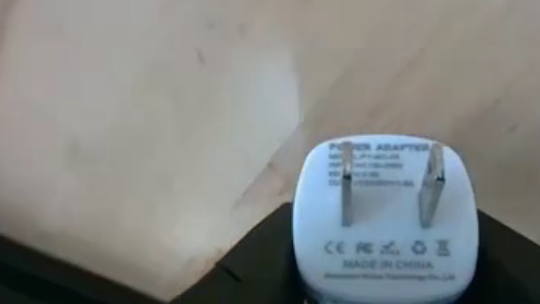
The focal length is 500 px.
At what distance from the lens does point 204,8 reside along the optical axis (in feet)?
0.33

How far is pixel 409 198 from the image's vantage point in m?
0.08

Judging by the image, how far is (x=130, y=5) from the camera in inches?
4.06

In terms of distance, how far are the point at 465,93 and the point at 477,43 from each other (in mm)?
12

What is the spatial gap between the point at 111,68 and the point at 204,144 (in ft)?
0.09

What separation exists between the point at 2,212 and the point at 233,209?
64 millimetres

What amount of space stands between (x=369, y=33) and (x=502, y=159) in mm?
45

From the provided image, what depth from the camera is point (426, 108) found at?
0.351 ft

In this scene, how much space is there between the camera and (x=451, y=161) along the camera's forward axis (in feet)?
0.27

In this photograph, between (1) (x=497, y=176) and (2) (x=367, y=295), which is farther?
(1) (x=497, y=176)

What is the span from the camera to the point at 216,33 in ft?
0.34

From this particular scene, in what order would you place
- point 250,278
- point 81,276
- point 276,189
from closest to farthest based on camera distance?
point 250,278
point 276,189
point 81,276

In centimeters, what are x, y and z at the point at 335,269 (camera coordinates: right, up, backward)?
(1.1, -1.8, -7.9)

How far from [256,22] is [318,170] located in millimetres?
35

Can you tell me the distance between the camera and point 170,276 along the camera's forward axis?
0.499ft

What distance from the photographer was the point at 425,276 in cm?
7.7

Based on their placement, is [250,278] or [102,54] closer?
[250,278]

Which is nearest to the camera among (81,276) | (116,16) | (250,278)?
(250,278)

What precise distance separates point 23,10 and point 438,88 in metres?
0.09

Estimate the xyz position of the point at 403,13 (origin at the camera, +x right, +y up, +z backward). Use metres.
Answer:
(0.026, 0.027, -0.095)

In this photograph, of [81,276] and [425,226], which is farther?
[81,276]

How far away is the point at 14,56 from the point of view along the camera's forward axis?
0.12 m

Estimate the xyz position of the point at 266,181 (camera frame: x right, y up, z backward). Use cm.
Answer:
(0.0, -0.7, -12.6)
